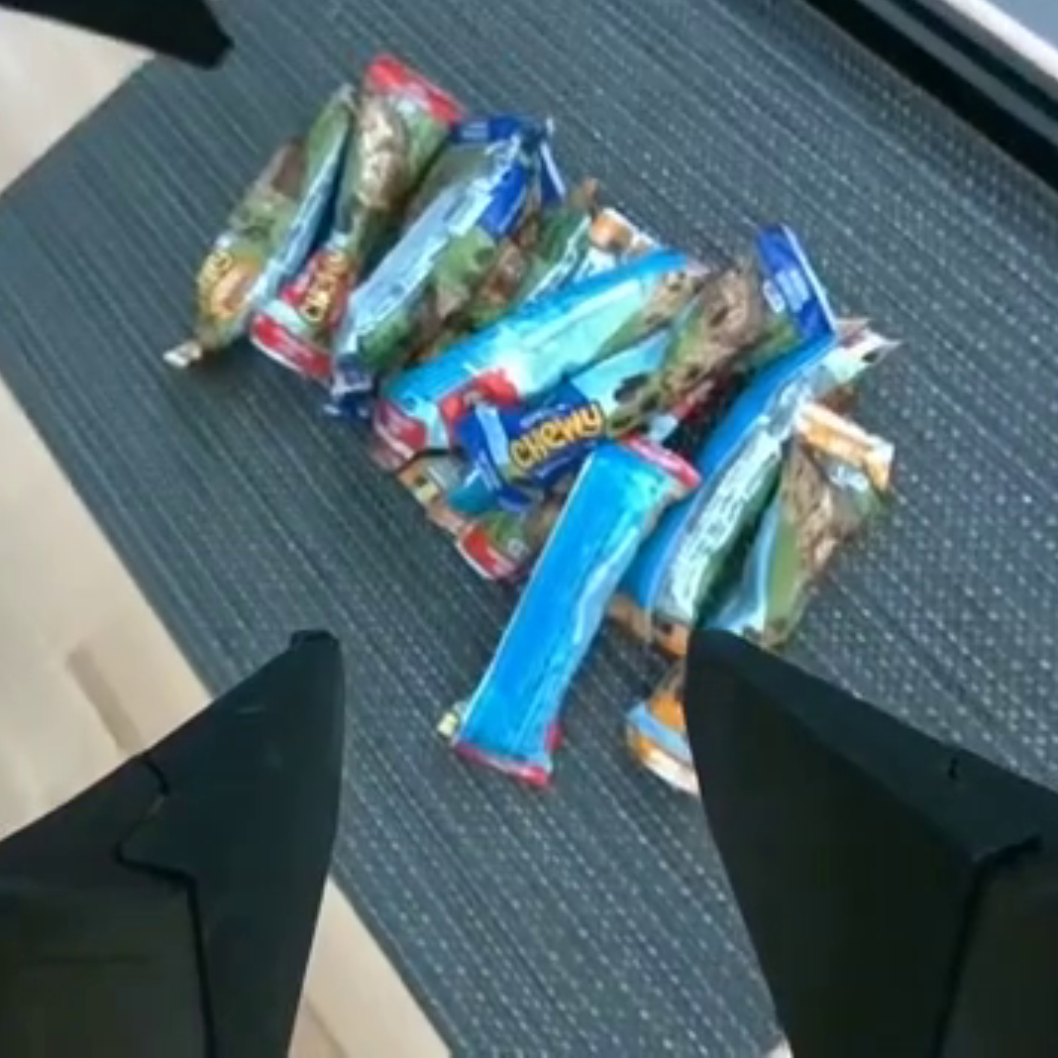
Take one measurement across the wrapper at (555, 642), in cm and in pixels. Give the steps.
Real size ≈ 12.1 cm
Opposite edges: (495, 766), (652, 446)
Size in pixels = √((652 − 495)² + (766 − 446)²) = 356 px
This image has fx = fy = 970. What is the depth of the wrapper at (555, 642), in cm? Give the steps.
Distance = focal length × real size ÷ size in pixels = 970 × 12.1 ÷ 356 = 33.0 cm
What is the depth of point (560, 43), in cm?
40.6
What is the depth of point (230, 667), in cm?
38.4
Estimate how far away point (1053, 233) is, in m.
0.34
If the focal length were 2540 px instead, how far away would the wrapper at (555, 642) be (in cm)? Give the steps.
Distance = focal length × real size ÷ size in pixels = 2540 × 12.1 ÷ 356 = 86.3 cm
